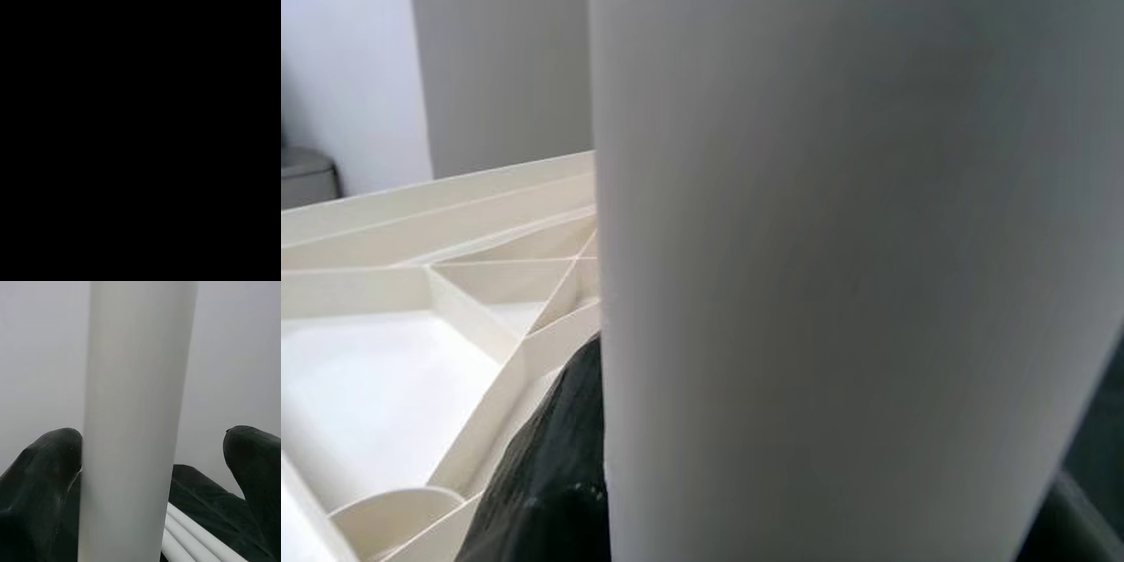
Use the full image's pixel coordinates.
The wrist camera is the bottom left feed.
(1) depth from camera for the white table leg located at (132, 427)
Solution: 3.1 inches
(2) Is the camera more than 2 inches away from the spot at pixel (128, 399)?
Solution: yep
(3) I want to know how far the spot at pixel (147, 363) is from the camera.
Solution: 2.9 inches
